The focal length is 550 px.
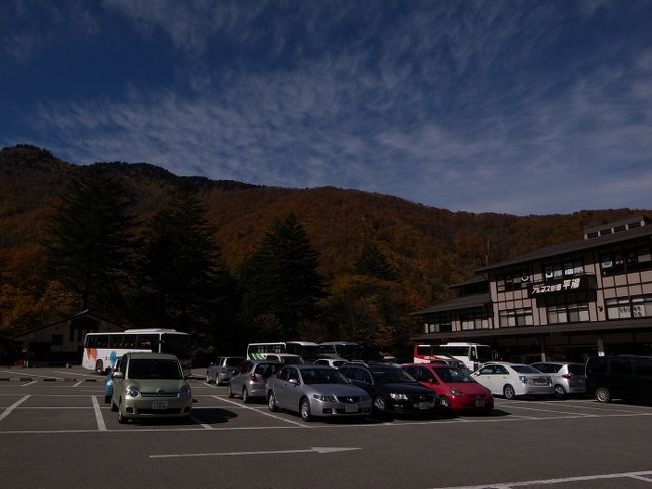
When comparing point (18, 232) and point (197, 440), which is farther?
point (18, 232)

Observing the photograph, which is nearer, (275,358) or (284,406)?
(284,406)

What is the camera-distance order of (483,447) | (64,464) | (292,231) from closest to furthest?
(64,464) < (483,447) < (292,231)

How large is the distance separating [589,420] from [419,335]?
40034 mm

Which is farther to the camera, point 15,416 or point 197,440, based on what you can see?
point 15,416

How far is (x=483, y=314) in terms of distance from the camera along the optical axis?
46.5 m

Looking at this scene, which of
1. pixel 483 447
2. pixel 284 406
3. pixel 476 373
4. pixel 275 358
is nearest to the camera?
pixel 483 447

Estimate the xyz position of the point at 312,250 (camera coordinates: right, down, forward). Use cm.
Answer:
(-162, 75, 6812)

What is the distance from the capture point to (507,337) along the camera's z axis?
138 ft

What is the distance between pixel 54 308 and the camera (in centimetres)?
5526

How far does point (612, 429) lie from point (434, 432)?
4457 mm

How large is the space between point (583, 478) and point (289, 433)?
6112 millimetres

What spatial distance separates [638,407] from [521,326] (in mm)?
22648

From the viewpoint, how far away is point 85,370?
4267cm

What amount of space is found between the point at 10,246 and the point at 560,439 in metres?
76.5

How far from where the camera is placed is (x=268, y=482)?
24.2ft

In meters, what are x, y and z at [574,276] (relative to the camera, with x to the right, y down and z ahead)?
(16.63, 2.16, 36.86)

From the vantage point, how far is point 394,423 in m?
13.9

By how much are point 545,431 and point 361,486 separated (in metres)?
7.22

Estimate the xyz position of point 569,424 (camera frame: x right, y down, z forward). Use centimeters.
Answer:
(622, 460, 1407)

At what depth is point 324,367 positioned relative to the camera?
15.5m

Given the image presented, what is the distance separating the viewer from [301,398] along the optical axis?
46.5 ft

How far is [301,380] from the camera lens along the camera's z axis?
48.0 feet
